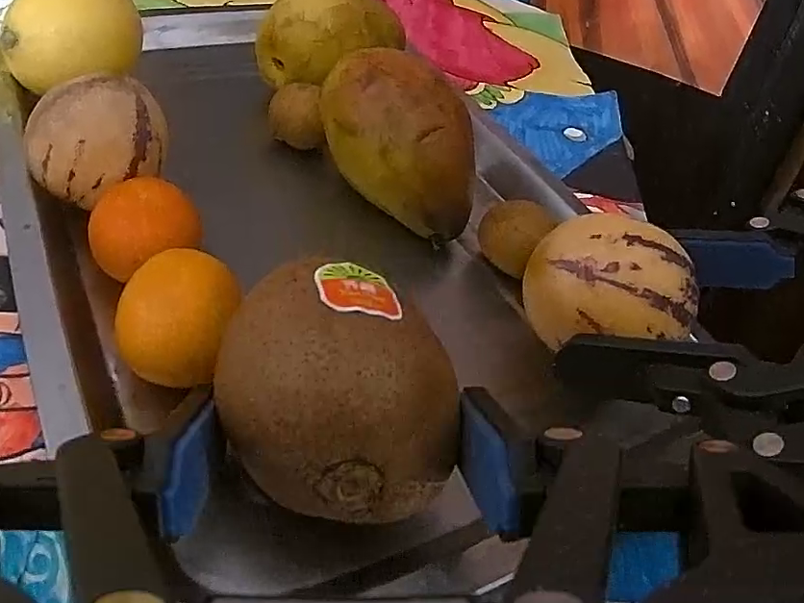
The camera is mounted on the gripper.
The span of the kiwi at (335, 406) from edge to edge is 1.9 inches.
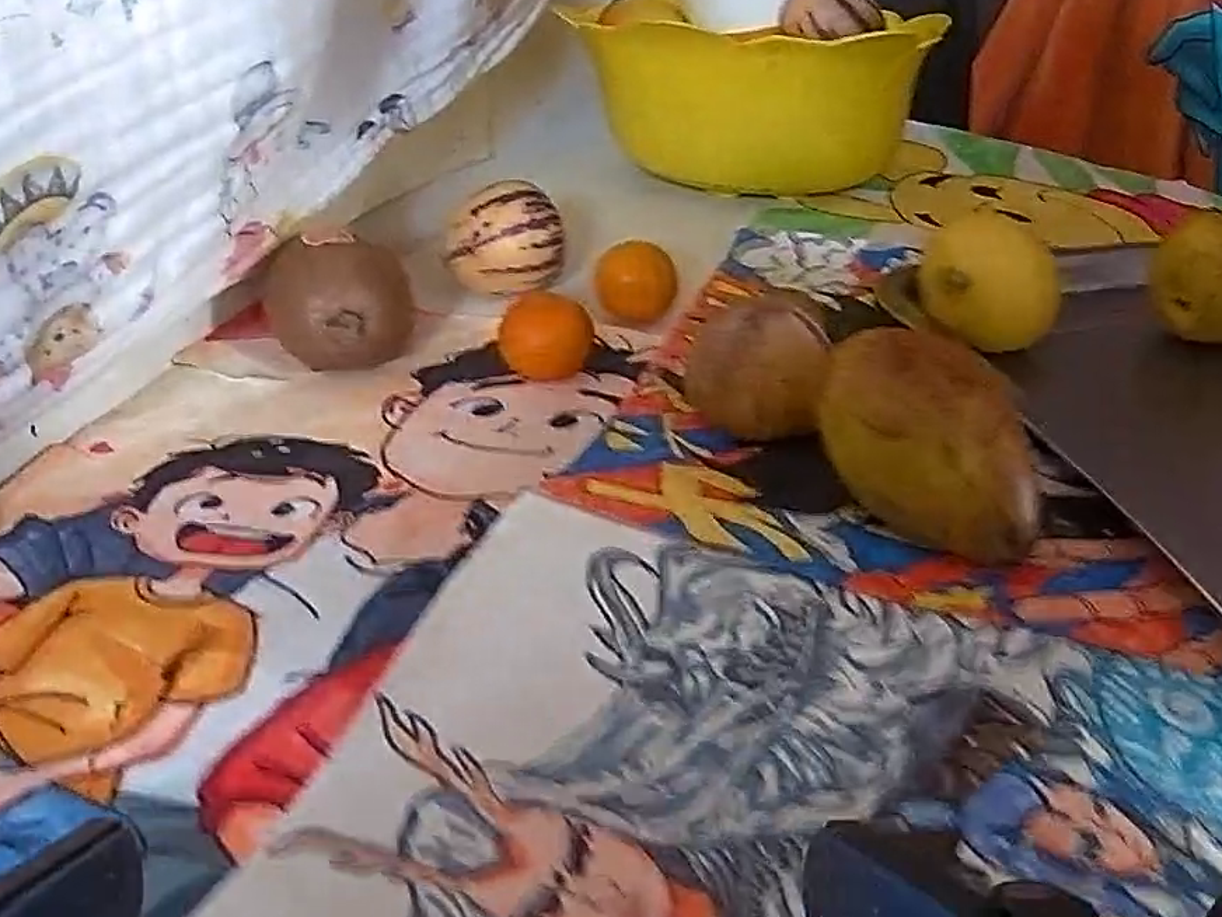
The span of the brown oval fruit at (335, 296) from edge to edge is 2.1 inches.
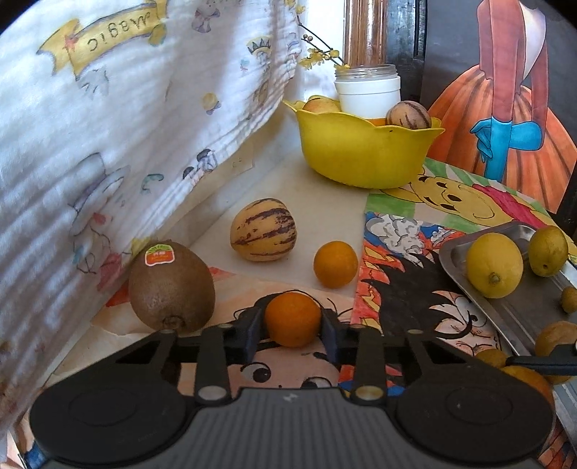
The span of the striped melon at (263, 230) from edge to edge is 2.0 inches.
